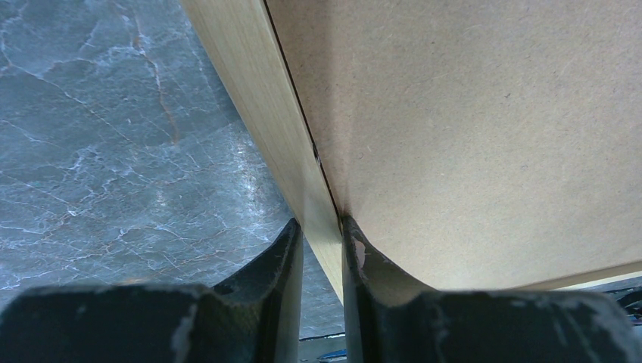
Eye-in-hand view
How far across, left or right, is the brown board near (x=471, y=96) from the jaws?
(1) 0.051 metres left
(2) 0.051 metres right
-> 2
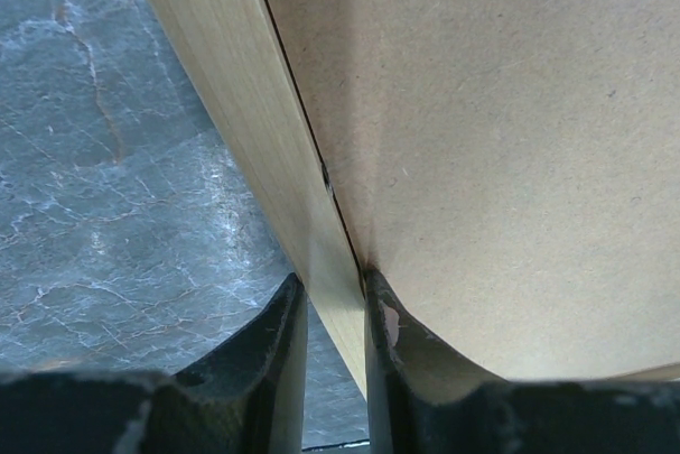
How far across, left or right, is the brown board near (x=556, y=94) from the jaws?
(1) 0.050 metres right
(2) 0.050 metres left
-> 1
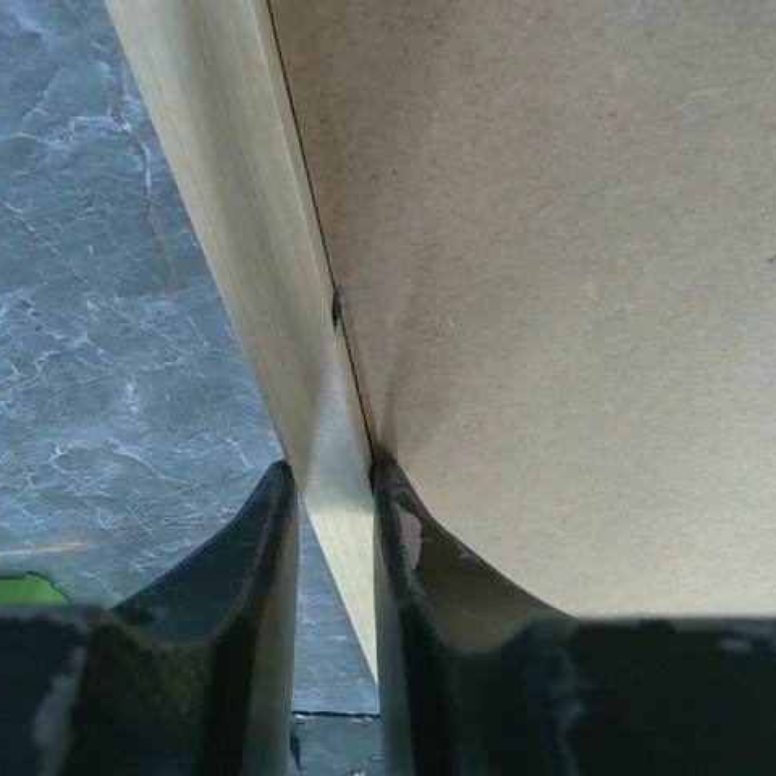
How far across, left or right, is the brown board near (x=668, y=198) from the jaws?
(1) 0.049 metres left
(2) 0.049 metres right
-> 2
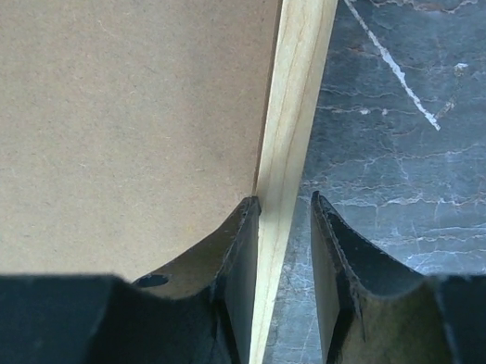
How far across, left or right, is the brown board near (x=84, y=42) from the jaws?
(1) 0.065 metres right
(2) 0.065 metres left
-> 2
